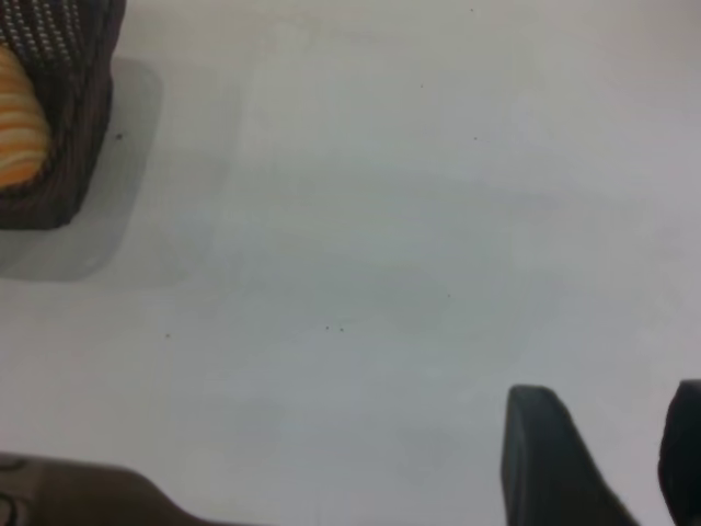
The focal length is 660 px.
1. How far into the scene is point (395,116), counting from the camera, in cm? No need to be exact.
Point (395,116) is at a depth of 52 cm.
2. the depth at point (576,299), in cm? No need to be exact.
From the lens, point (576,299) is about 45 cm away.
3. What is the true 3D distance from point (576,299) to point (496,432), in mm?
The Euclidean distance from point (576,299) to point (496,432) measures 110 mm.
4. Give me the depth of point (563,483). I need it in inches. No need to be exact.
Point (563,483) lies at roughly 4 in from the camera.
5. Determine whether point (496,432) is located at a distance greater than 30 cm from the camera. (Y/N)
Y.
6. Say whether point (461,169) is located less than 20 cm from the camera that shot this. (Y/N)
N.
